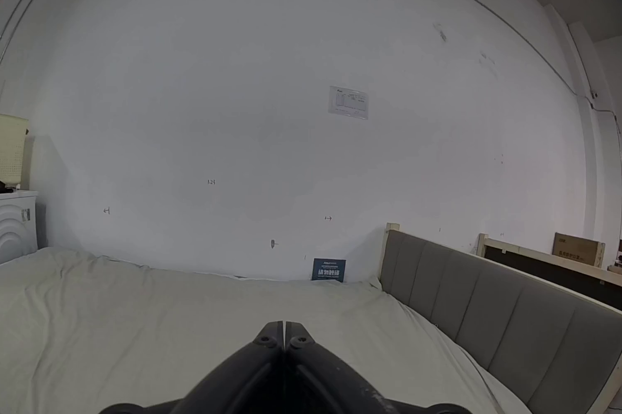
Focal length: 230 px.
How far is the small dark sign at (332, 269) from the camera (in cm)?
126.9
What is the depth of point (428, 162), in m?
1.206
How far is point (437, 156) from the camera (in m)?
1.207
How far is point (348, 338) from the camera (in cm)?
64.2
